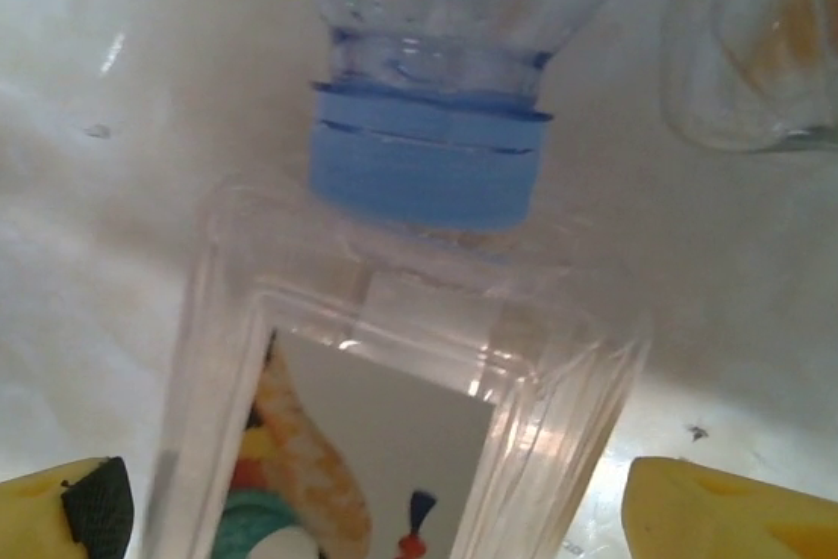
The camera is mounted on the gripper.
In gripper coordinates, how is the blue cap @ (426, 165) offset from the fingertips? (in m) Round it. Leave out the unit. Positive means right and up and forward.
=> 0.01, 0.05, 0.00
